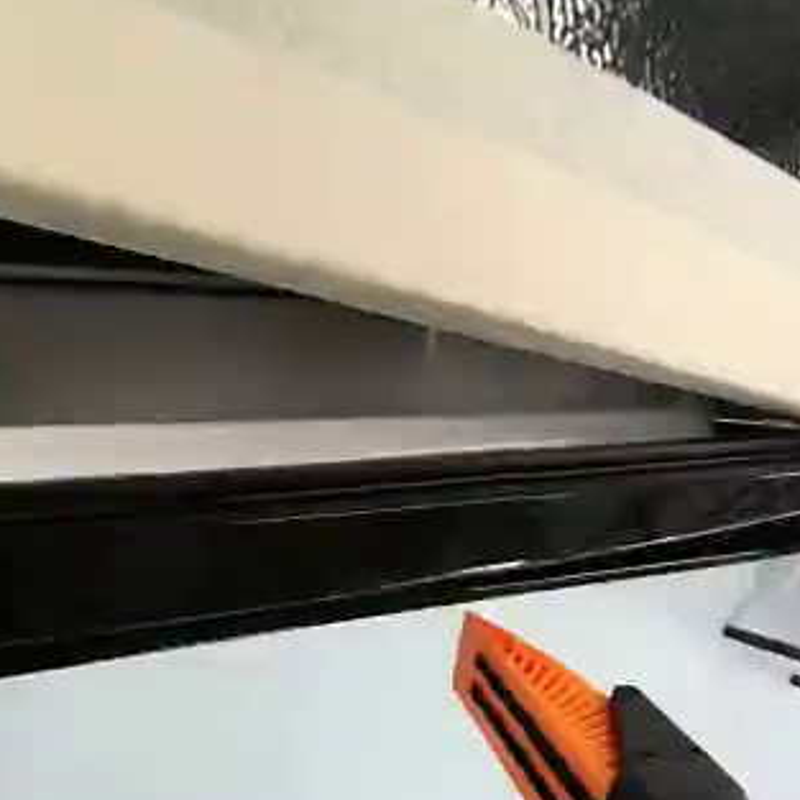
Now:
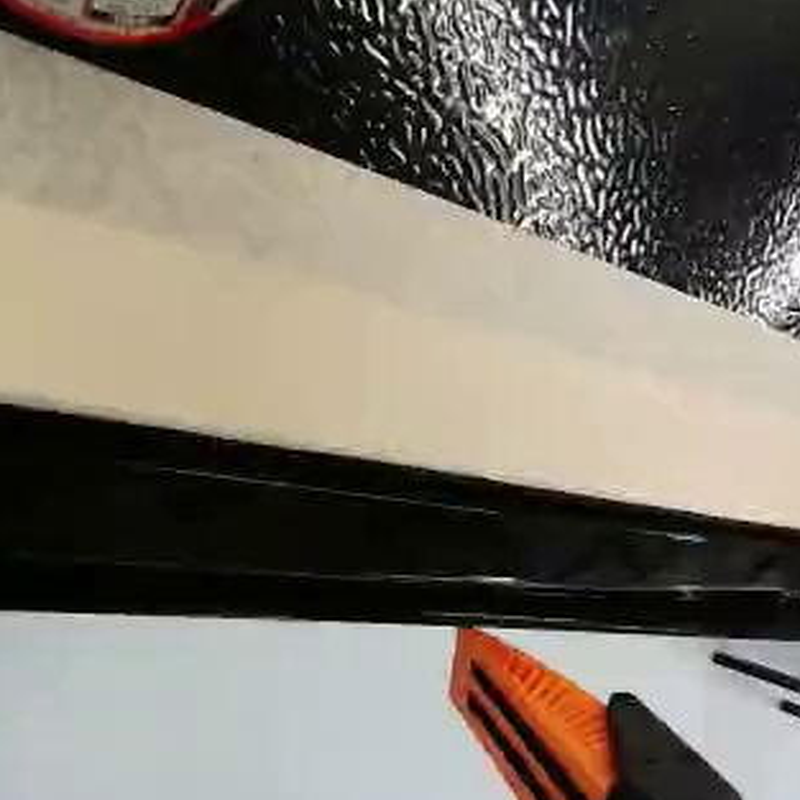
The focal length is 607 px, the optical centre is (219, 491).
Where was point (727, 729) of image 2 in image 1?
[734, 705]
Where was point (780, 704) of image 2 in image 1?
[791, 678]
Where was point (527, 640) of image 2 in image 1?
[537, 612]
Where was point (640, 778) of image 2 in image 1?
on the gripper
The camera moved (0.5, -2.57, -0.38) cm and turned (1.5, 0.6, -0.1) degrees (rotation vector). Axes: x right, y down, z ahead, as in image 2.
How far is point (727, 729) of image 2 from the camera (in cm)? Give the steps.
In image 1: (734, 705)
Lens distortion: too large to triangulate
Depth by eye ≈ 164.3 cm
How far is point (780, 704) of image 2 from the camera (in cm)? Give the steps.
In image 1: (791, 678)
Lens distortion: too large to triangulate
Depth by eye ≈ 171.9 cm
